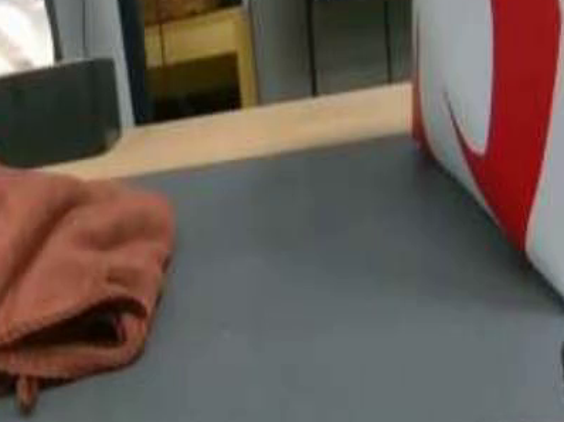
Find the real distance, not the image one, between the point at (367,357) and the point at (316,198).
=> 21.6 centimeters.
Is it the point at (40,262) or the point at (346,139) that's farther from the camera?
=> The point at (346,139).
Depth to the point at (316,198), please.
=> 48.5 centimeters.
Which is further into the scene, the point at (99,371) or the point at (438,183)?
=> The point at (438,183).
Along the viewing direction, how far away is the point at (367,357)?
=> 27.5 centimeters.
